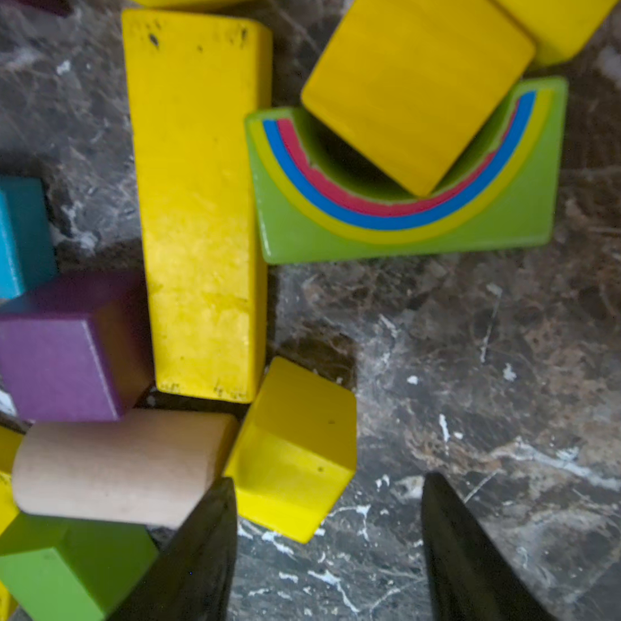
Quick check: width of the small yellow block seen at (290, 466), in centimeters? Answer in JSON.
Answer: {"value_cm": 3.1}
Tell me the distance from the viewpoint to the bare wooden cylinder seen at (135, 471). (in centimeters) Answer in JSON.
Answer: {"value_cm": 10.9}
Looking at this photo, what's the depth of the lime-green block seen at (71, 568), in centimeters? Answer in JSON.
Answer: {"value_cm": 12.2}
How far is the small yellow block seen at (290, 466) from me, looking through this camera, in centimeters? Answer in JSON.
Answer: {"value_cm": 9.8}
